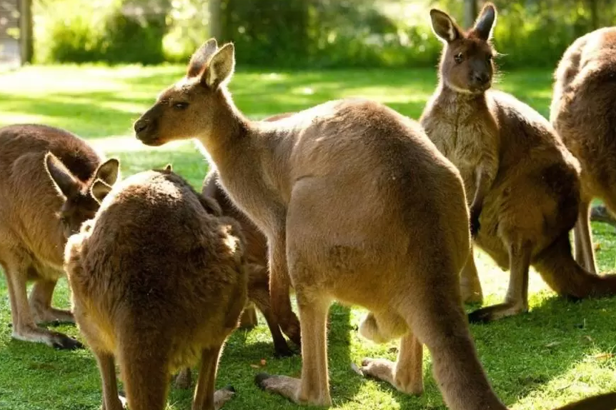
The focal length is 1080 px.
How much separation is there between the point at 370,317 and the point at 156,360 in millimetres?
946

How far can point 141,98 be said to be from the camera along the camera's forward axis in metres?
12.5

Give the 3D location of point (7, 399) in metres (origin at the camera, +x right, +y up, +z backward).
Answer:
(-1.29, -0.84, -4.68)

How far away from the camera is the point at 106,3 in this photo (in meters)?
16.4

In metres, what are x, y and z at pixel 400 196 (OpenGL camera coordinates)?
(0.34, 0.03, -4.02)

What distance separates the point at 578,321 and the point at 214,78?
2.17 metres

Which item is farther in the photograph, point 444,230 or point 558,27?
point 558,27

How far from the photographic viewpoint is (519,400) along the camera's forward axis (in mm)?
4374

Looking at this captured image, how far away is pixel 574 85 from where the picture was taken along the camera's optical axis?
617 cm

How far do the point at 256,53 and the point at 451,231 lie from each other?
41.1 feet

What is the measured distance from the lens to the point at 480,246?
5.84m

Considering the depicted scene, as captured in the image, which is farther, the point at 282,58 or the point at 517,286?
the point at 282,58

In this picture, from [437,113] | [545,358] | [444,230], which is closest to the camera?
[444,230]

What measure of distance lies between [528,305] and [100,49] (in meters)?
11.9

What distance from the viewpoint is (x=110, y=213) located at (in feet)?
13.7

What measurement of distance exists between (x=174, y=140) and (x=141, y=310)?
5.06 ft

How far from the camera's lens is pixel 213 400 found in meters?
4.39

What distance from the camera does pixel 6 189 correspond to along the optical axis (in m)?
5.47

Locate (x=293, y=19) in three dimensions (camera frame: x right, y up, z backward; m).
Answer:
(-0.22, 2.81, -16.41)

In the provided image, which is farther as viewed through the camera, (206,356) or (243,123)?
(243,123)

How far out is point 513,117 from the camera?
5.82 meters

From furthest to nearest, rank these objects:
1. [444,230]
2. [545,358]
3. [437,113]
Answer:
1. [437,113]
2. [545,358]
3. [444,230]

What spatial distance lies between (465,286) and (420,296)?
2106 mm
